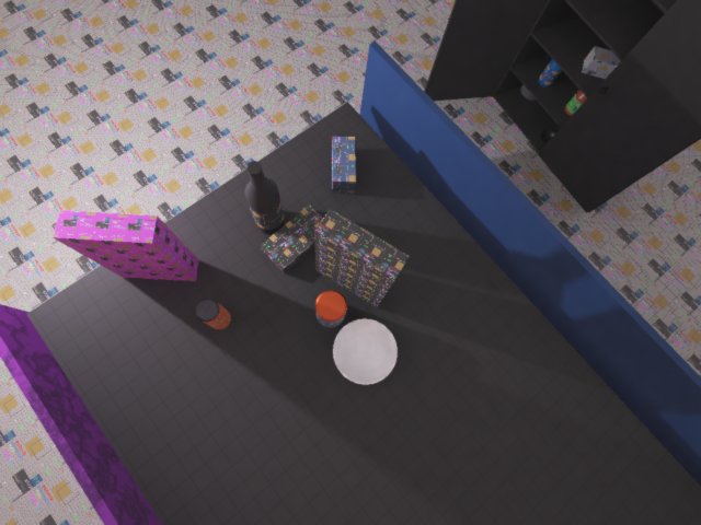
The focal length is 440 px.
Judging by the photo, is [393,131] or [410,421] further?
[393,131]

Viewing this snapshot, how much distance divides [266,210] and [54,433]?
0.621 metres

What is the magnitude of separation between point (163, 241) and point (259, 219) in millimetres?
249

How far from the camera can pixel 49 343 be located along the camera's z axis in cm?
105.9

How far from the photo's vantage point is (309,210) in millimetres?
1161

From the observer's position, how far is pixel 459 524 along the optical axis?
1.006 metres

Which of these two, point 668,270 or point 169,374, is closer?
point 169,374

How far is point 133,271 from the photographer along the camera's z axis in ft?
3.453

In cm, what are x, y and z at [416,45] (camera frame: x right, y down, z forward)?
(34.1, -111.9, 225.5)

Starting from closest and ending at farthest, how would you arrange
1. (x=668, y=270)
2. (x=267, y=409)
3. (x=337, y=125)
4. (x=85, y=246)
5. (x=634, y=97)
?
(x=85, y=246) < (x=267, y=409) < (x=337, y=125) < (x=634, y=97) < (x=668, y=270)

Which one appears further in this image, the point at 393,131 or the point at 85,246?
the point at 393,131

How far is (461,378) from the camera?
1098mm

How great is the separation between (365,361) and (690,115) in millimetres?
1329

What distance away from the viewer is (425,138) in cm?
122.2

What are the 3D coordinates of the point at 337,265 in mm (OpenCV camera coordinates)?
(-28, 6, 987)

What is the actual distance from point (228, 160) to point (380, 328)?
1.285 metres

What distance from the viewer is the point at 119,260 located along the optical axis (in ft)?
3.156

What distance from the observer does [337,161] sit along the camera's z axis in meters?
1.169

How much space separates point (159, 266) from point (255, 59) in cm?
155.3

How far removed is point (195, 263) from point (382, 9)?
188.0 cm

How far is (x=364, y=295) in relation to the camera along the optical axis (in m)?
1.100

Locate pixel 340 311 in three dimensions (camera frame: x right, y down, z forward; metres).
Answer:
(-0.024, 0.113, 1.015)

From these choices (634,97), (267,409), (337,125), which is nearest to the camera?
(267,409)
